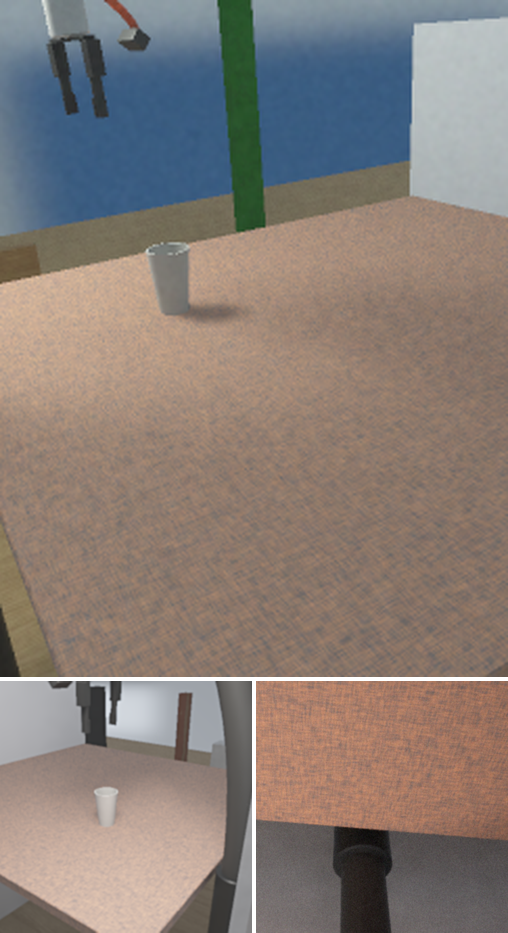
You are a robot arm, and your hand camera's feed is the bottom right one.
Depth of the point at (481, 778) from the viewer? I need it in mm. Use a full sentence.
The point at (481, 778) appears at a camera distance of 526 millimeters.

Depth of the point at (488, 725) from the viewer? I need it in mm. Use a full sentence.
The point at (488, 725) appears at a camera distance of 475 millimeters.

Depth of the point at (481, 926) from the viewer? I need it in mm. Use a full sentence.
The point at (481, 926) appears at a camera distance of 656 millimeters.

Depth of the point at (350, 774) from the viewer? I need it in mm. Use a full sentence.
The point at (350, 774) appears at a camera distance of 506 millimeters.

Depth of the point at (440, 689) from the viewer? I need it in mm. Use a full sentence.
The point at (440, 689) appears at a camera distance of 440 millimeters.

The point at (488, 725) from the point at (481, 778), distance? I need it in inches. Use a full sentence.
The point at (488, 725) and the point at (481, 778) sit about 3.1 inches from each other.

